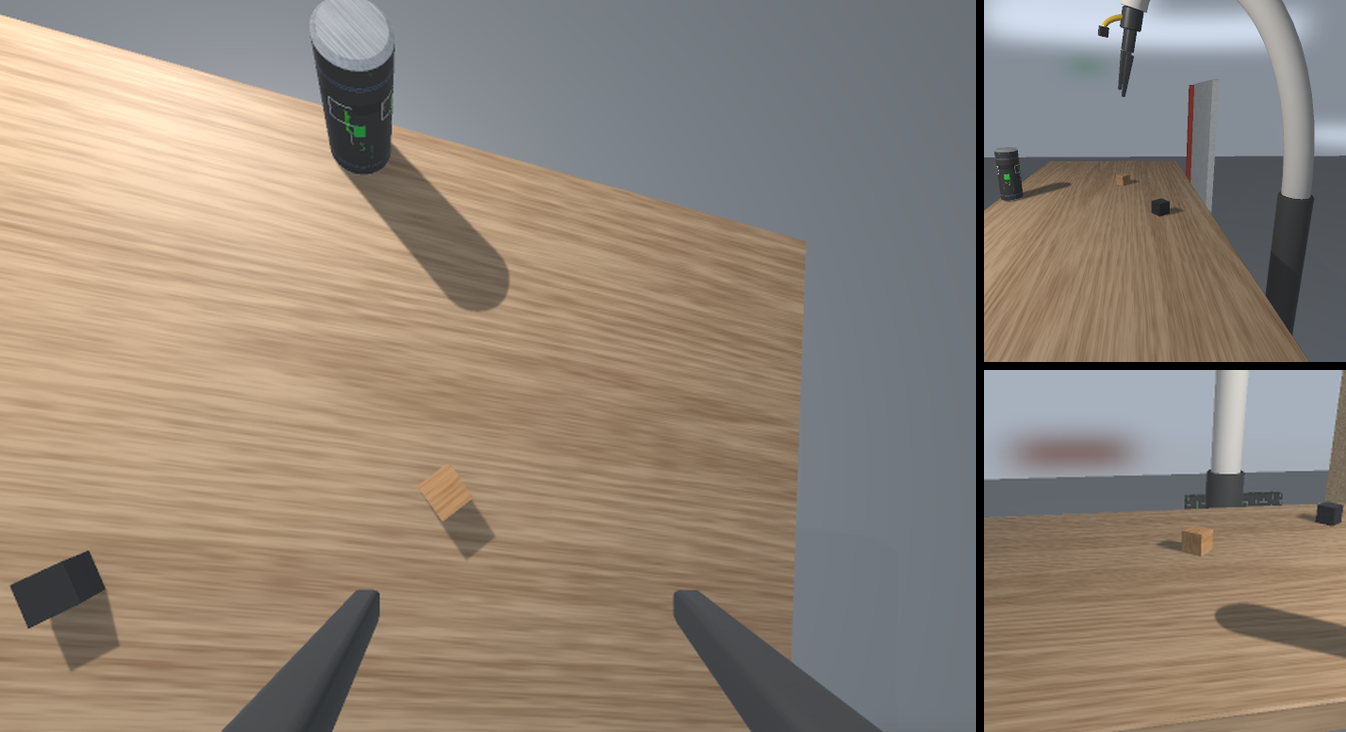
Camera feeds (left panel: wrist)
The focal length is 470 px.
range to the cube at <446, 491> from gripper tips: 0.245 meters
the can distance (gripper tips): 0.323 meters
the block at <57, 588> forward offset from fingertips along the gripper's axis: 0.173 meters
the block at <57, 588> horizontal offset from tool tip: left: 0.295 meters
